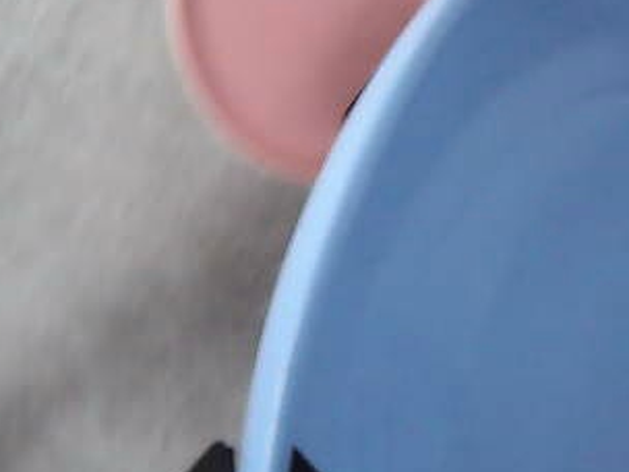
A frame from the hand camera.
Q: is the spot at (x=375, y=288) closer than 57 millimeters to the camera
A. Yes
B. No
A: B
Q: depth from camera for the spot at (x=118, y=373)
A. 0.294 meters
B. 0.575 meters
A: B
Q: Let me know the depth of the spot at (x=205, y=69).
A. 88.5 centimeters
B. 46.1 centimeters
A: B
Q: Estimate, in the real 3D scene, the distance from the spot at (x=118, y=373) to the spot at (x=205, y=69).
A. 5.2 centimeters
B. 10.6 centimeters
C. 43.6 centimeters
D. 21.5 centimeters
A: D
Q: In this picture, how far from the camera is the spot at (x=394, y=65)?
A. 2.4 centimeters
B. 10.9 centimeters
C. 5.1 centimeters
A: B
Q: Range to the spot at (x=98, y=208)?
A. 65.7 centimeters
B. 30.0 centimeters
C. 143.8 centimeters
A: A
